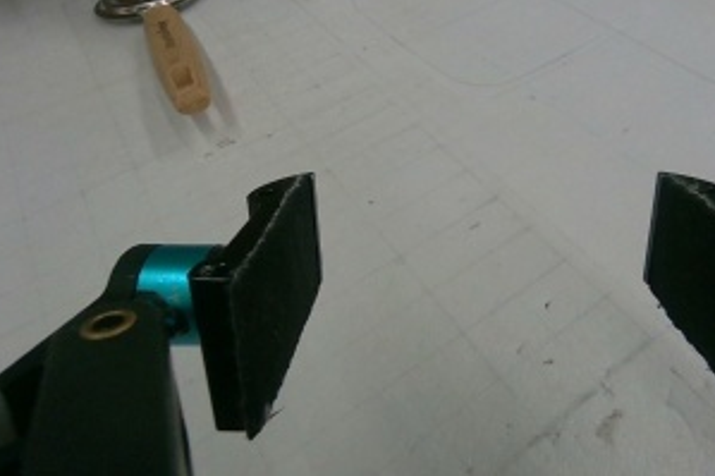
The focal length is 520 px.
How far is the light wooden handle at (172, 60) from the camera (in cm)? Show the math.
True span ≈ 2.0 cm
Edge pixels: (157, 65), (198, 52)
Span in the image = √((198 − 157)² + (65 − 52)²) = 43 px
Depth = focal length × true span ÷ span in the image = 520 × 2.0 ÷ 43 = 24.2 cm
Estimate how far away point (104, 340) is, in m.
0.061
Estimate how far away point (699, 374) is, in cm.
16.1
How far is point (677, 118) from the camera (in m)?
0.240
